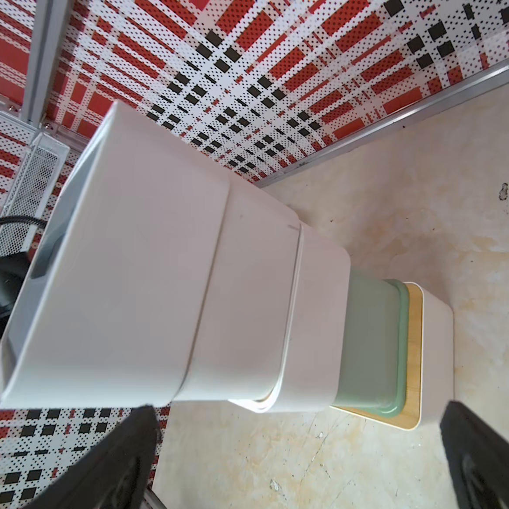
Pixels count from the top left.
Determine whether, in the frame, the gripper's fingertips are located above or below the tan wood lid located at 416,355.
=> below
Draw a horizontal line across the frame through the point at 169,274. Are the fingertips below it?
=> yes
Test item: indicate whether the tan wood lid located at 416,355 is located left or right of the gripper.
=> right
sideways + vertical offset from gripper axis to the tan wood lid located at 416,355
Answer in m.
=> right by 0.114, down by 0.111
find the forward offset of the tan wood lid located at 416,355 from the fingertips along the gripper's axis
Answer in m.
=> 0.147
